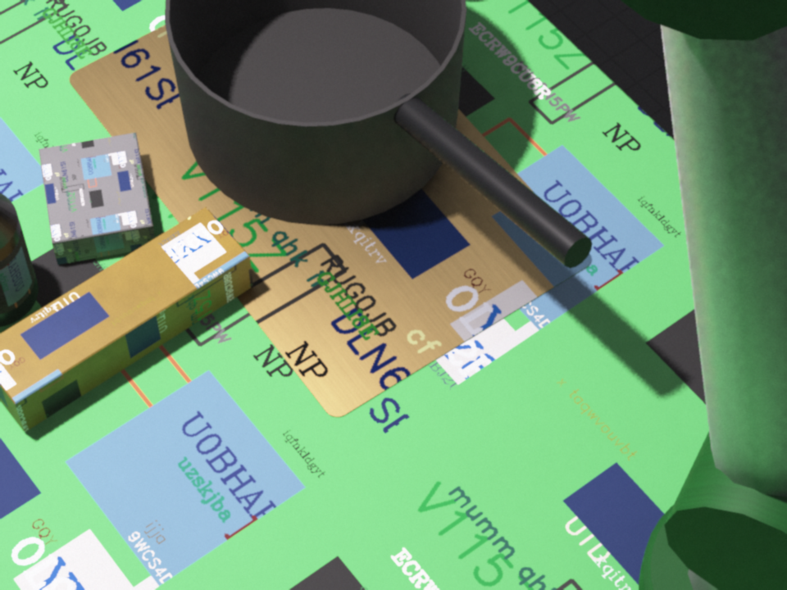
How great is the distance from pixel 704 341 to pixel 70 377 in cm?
46.8

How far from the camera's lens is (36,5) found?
1.437m

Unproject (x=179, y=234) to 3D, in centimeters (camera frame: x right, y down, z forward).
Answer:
(-14.1, -4.0, 127.9)

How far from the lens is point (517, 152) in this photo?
1363 mm

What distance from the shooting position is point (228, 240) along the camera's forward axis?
1.276m

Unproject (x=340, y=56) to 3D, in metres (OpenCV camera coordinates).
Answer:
(-0.038, -0.172, 1.403)

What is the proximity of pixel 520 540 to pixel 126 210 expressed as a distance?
0.347 metres

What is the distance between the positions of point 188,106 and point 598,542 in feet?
1.297

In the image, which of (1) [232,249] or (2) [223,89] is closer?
(1) [232,249]

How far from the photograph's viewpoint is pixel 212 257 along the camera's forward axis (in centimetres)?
126.9

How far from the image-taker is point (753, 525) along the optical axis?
99.4 centimetres

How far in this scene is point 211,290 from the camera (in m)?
1.270

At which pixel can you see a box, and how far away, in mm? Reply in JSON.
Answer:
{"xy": [96, 197], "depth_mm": 1309}

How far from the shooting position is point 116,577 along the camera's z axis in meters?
1.191

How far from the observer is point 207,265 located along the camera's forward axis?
126.6cm

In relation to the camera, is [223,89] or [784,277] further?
[223,89]

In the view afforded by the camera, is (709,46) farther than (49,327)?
No

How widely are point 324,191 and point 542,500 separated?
0.835 feet
